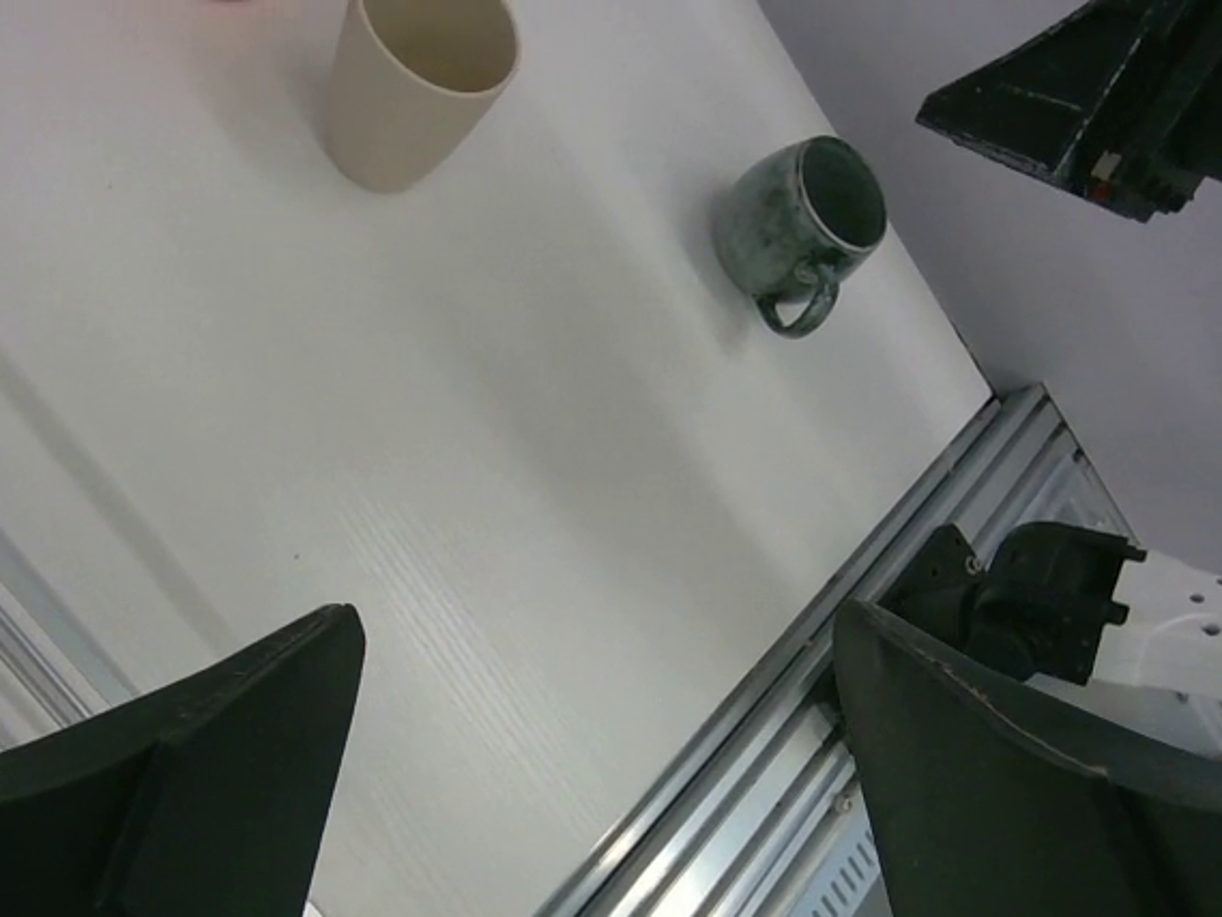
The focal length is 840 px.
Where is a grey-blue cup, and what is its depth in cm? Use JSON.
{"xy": [799, 224], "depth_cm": 50.8}
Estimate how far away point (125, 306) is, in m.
0.379
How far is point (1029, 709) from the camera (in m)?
0.093
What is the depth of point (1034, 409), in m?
0.732
